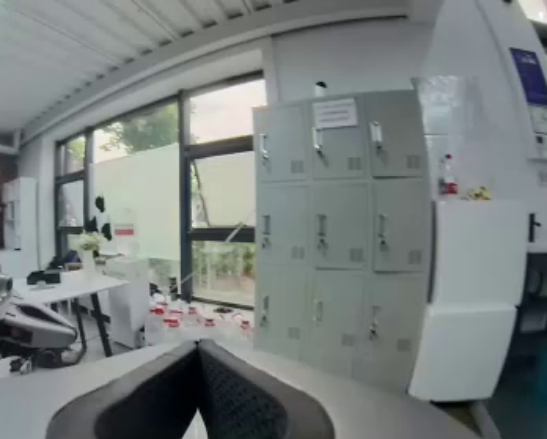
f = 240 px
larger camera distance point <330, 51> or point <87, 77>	point <87, 77>
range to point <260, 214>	4.5 ft
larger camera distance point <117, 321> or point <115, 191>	point <115, 191>
